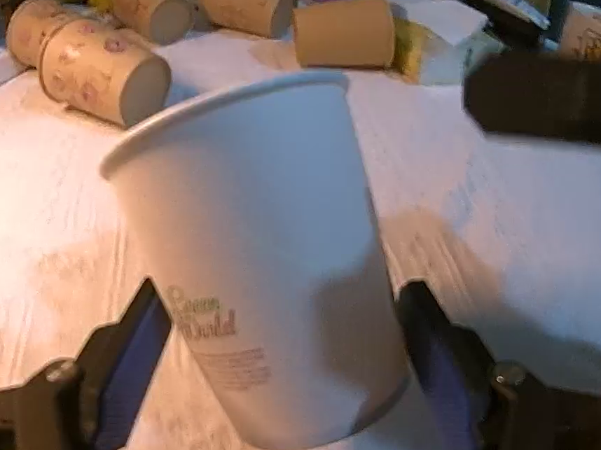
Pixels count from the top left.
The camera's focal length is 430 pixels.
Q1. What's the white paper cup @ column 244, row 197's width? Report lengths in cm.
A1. 5.4 cm

